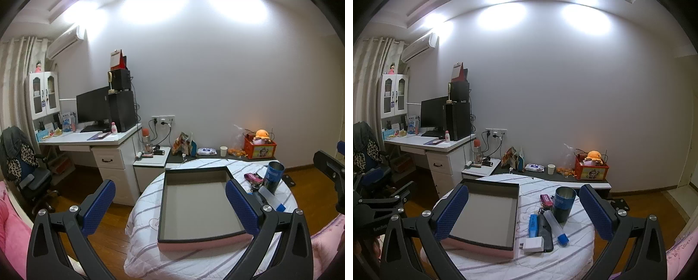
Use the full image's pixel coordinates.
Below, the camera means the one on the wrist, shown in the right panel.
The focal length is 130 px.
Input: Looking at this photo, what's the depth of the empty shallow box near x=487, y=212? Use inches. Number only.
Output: 15.6
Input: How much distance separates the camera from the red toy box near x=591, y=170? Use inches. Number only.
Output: 45.8
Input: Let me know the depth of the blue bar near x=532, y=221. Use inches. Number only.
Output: 14.3
